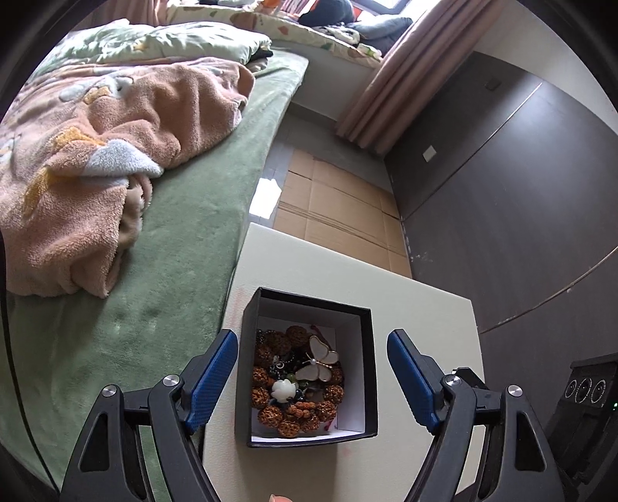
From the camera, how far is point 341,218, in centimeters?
Point 341,218 sits 106.3 cm from the camera.
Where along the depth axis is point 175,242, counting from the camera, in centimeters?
Point 175,242 sits 21.8 cm from the camera.
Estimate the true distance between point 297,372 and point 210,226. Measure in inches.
A string stretched from point 297,372 to point 210,226 would measure 7.0 in.
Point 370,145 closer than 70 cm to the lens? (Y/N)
N
